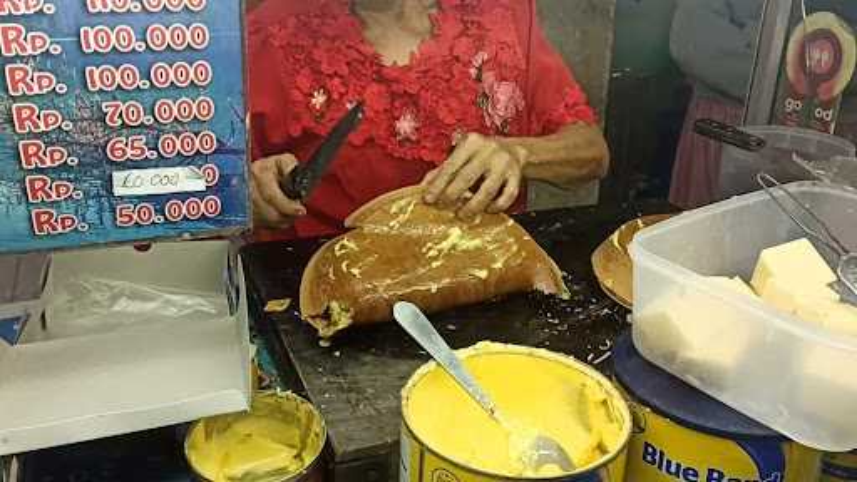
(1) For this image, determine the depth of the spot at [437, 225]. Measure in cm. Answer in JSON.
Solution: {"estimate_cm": 137.9}
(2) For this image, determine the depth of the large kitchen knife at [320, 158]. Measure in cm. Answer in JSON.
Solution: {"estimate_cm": 136.2}
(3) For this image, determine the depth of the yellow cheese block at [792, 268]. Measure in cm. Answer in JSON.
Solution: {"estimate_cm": 113.1}
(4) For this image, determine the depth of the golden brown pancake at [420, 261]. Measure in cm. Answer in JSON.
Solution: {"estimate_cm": 134.0}
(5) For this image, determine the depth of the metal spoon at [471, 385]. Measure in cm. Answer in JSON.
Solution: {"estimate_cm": 104.6}
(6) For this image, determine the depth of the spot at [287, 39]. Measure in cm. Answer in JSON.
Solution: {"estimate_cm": 143.3}
